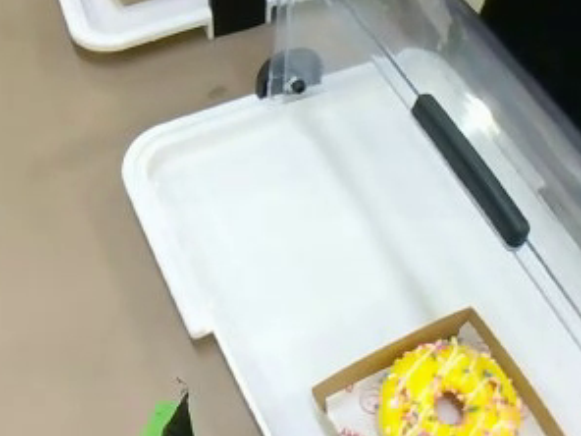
Determine the distance from the point at (226, 38) to the point at (230, 175). Give it in m. Format: JSON
=> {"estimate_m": 0.167}
What is the distance between the camera and the point at (10, 167), in m? Format: JSON
=> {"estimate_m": 0.567}
How far into the scene is the point at (226, 38), counting from the camera, in m? Format: JSON
=> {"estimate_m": 0.654}
Is it the point at (50, 34) or the point at (534, 344) that's closer to the camera? Format: JSON
=> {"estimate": "point at (534, 344)"}
I need the actual distance from the point at (97, 95) to the point at (77, 246), not the on-screen one. Give it in m. Format: JSON
=> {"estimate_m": 0.154}
Guess how far the point at (77, 246) is from the lens. Give it in m. Format: JSON
=> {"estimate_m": 0.529}
